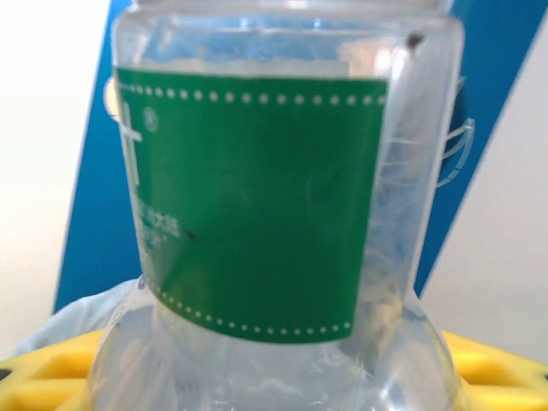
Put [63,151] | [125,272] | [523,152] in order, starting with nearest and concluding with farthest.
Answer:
1. [523,152]
2. [63,151]
3. [125,272]

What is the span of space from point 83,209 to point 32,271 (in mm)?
73

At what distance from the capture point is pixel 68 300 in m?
0.333

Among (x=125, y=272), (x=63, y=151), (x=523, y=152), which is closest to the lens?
(x=523, y=152)

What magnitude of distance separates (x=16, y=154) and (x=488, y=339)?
1.280 feet

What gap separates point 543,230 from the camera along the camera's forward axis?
237mm

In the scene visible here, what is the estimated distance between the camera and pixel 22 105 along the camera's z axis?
0.893 feet

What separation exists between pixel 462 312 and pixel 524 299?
1.83 inches

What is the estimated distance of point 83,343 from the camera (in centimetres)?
7.5

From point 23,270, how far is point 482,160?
403mm

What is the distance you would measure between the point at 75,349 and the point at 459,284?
0.936 feet

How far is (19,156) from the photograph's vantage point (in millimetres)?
282

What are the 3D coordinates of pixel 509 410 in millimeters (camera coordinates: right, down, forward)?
(40, 35, 60)

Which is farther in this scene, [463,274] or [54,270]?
[54,270]

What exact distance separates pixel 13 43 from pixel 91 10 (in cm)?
6.2

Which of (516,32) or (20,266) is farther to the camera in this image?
(20,266)

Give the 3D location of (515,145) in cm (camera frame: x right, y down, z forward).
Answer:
(17.9, -4.5, 26.3)

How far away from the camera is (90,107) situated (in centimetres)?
29.0

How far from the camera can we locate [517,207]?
254 millimetres

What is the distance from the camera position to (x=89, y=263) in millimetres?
330

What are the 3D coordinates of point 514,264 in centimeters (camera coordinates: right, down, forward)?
(16.9, 4.2, 24.9)

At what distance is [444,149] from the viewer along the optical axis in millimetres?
311
